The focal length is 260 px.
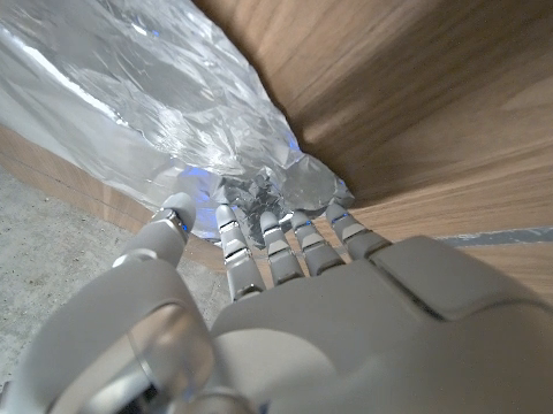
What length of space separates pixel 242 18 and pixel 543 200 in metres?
0.172

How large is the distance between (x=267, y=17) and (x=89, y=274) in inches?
30.09

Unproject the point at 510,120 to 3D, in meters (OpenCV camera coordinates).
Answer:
(0.095, -0.032, 0.113)

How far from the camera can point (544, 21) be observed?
0.084m

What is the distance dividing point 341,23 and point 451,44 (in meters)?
0.038

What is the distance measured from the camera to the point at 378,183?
17.4 centimetres

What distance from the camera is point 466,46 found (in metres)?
0.095

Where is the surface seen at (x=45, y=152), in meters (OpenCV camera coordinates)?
(-0.329, -0.071, 0.342)

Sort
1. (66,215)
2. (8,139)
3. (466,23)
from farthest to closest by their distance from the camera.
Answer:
(66,215), (8,139), (466,23)

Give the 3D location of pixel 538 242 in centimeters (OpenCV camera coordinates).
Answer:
(16.6, 2.1, 17.7)

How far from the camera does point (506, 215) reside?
164 mm

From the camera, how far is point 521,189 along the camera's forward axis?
14.3 centimetres

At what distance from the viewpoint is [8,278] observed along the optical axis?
548mm

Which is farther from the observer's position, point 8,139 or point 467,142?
point 8,139

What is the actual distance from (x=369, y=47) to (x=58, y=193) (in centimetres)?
73.5

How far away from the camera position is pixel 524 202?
151 millimetres

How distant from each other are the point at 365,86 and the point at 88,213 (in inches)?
30.68

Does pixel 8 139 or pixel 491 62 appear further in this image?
pixel 8 139

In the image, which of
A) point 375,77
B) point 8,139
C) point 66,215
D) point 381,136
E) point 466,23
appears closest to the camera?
point 466,23

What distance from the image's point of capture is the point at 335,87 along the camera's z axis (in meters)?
0.123

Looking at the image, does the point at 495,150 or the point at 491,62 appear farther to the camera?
the point at 495,150

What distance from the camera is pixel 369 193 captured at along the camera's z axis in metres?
0.187

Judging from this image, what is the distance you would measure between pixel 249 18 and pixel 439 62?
75 millimetres
